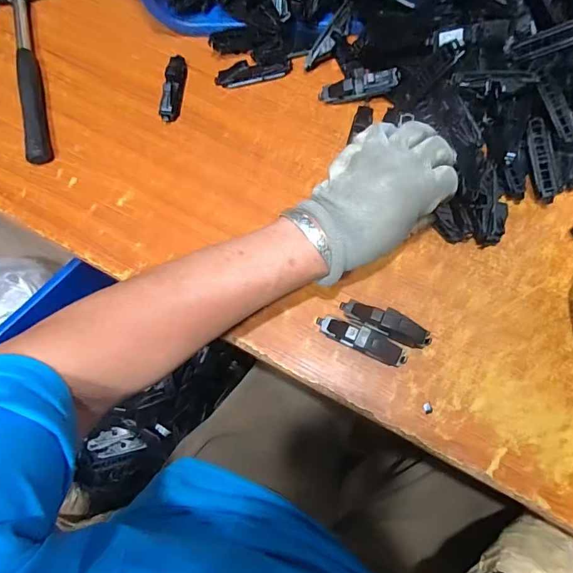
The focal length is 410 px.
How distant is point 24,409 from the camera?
0.227 metres

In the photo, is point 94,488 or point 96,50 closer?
point 96,50

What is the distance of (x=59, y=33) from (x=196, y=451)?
1.628 feet

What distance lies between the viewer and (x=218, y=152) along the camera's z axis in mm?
435

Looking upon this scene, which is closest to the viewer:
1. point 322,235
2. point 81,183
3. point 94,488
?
point 322,235

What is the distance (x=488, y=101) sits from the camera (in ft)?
1.262

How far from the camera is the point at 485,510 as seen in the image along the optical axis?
44.4 cm

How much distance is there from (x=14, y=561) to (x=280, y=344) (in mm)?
231

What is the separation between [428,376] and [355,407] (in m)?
0.069

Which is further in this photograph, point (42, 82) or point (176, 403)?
point (176, 403)

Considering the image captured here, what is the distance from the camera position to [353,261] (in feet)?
1.055

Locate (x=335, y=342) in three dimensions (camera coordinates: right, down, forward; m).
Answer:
(0.045, 0.051, 0.366)

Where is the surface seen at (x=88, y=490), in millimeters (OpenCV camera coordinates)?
(-326, 337, 683)

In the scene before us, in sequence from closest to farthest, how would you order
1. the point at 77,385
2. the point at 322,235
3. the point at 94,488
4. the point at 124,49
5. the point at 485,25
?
the point at 77,385, the point at 322,235, the point at 485,25, the point at 124,49, the point at 94,488

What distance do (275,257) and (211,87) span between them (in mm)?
255

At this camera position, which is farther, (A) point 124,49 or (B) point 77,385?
(A) point 124,49

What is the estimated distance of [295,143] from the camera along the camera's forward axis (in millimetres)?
434

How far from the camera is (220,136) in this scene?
1.448 ft

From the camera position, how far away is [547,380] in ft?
1.116

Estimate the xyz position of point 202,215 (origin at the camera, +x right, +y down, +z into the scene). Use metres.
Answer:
(-0.082, -0.069, 0.413)

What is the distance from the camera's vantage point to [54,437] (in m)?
0.236

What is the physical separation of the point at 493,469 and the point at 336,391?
14.2 centimetres

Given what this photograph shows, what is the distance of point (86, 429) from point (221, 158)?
28.1cm
